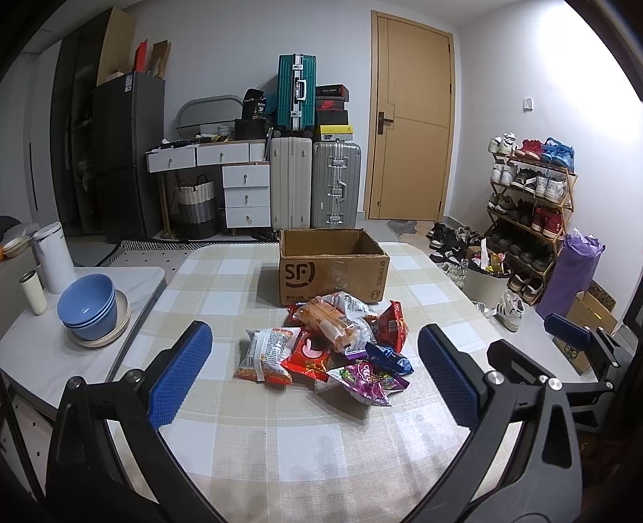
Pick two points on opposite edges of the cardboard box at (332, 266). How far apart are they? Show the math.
True span ≈ 23.0 cm
Opposite edges: (279, 267), (388, 266)
Span in the image = √((388 - 279)² + (267 - 266)²) = 109 px
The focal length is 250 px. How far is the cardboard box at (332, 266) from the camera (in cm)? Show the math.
Distance from the camera = focal length × true span / span in the image = 250 × 23.0 / 109 = 52.8 cm
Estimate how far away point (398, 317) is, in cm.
39.0
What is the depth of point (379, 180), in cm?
282.9
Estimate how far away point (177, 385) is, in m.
0.076
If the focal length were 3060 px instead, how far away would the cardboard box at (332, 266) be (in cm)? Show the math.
Distance from the camera = focal length × true span / span in the image = 3060 × 23.0 / 109 = 645.7 cm
